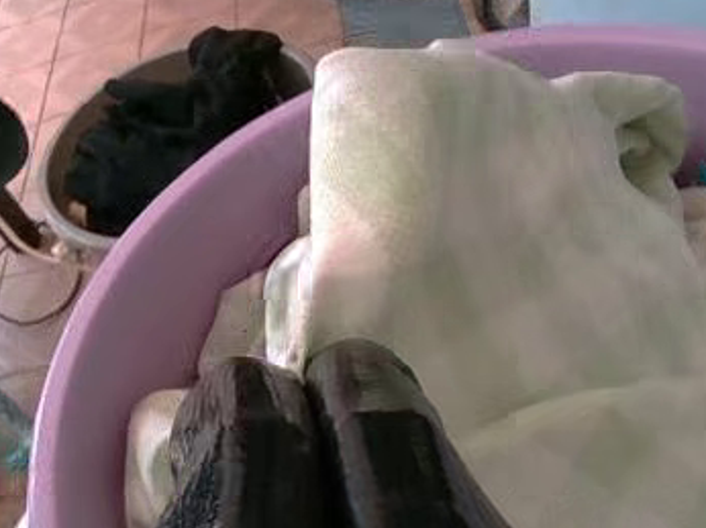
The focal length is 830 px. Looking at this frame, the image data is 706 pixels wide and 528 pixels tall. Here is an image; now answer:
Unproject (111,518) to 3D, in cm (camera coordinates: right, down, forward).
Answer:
(-9.0, 9.5, 29.3)

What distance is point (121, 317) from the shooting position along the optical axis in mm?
331

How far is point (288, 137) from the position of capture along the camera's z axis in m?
0.373

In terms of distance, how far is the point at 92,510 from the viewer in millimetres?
284

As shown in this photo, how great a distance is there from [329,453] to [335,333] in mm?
34

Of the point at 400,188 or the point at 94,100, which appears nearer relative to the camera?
the point at 400,188

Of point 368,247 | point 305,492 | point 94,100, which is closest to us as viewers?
point 305,492

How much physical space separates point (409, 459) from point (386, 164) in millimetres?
62

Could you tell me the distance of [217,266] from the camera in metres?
0.374

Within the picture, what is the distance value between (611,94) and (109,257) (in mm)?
199

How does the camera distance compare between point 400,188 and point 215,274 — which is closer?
point 400,188

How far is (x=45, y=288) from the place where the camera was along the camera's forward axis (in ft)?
3.831

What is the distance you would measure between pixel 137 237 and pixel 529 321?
227 millimetres

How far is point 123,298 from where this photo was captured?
33.1cm

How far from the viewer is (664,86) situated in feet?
1.027

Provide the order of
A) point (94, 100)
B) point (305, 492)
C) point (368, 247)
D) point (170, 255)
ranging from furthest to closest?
point (94, 100), point (170, 255), point (368, 247), point (305, 492)

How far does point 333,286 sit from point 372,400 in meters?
0.033

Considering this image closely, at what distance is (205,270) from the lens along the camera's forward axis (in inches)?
14.51

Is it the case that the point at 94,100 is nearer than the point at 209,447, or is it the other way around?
the point at 209,447

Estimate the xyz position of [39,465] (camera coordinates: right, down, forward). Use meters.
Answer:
(-0.109, 0.070, 0.272)

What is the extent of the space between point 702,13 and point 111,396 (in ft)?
1.025

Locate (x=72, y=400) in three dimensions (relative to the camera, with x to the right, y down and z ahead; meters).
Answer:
(-0.105, 0.051, 0.295)

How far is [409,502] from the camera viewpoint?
65 mm
